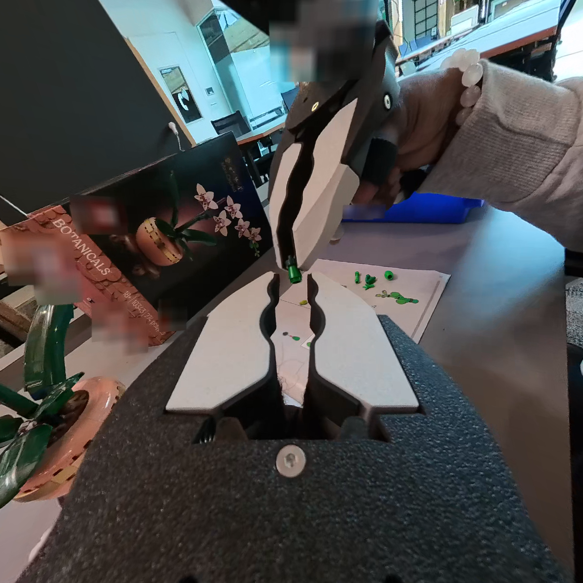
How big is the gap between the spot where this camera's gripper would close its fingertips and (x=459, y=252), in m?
0.240

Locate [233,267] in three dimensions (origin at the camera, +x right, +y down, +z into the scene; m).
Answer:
(-0.096, -0.039, 0.402)

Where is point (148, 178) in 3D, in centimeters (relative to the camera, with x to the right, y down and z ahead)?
(-16.8, -13.2, 28.7)

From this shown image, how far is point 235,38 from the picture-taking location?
4.351 metres

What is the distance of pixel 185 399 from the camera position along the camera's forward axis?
66 mm

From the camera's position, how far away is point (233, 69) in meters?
4.543

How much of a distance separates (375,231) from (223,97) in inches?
237.51

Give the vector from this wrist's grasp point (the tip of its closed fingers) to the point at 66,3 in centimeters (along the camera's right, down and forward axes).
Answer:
(-30.3, -38.0, 18.6)

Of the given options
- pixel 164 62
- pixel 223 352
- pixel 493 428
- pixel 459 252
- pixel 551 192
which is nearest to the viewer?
pixel 223 352

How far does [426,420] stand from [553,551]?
131 millimetres

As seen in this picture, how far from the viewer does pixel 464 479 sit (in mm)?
50

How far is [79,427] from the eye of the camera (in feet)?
0.541

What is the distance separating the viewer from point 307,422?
0.186 m

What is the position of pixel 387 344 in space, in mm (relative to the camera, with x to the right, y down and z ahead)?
(32, 18, 81)

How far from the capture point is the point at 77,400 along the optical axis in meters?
0.193

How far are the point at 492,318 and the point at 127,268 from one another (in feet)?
1.234

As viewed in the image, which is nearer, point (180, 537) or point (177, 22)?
point (180, 537)

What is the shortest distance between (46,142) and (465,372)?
52.6cm

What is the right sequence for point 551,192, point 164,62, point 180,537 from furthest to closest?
point 164,62, point 551,192, point 180,537

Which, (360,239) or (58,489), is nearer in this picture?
(58,489)

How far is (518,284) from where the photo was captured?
22.3 cm

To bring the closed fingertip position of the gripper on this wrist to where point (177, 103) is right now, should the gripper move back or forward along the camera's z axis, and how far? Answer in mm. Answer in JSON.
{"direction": "forward", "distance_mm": 4120}

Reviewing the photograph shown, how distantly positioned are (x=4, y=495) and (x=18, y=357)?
485mm

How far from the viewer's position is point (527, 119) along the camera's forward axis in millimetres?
155

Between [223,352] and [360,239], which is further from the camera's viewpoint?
[360,239]

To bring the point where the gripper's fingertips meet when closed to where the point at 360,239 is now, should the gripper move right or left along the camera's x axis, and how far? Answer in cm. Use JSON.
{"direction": "right", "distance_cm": 10.6}

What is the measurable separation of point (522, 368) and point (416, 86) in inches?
7.93
